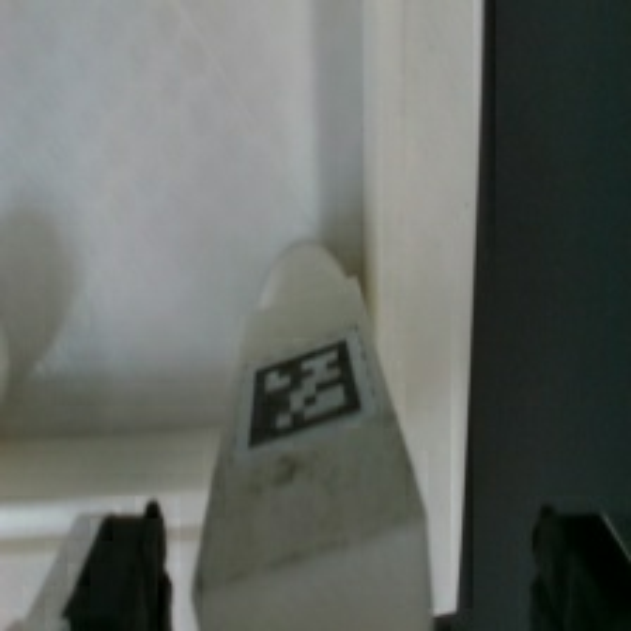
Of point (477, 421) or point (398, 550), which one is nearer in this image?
point (398, 550)

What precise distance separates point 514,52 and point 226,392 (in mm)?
115

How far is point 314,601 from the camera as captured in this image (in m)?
0.064

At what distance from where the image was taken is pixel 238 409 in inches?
3.63

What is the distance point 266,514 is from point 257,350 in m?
0.042

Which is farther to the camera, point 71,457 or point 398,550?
point 71,457

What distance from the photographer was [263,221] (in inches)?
5.83

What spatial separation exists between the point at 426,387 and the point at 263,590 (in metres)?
0.082

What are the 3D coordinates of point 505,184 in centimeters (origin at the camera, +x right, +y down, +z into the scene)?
(6.3, -2.4, 15.0)

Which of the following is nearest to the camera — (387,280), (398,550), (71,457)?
(398,550)

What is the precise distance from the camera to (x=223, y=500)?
7.4 centimetres

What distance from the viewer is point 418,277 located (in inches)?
5.04

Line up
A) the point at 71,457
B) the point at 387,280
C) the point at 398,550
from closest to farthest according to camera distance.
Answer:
the point at 398,550, the point at 387,280, the point at 71,457

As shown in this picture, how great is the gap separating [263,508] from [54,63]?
0.380 feet

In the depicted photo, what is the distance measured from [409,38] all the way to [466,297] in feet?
0.145

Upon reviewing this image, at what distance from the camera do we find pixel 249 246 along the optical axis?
149 millimetres

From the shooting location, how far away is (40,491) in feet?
0.451

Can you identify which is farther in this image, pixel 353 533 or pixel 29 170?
pixel 29 170

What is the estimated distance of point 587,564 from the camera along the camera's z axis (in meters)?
0.072

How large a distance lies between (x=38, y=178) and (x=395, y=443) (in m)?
0.129

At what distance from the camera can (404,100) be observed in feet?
0.394

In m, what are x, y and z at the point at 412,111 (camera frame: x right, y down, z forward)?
(0.025, -0.030, 0.121)

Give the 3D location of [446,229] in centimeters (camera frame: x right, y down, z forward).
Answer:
(3.6, -1.3, 12.6)
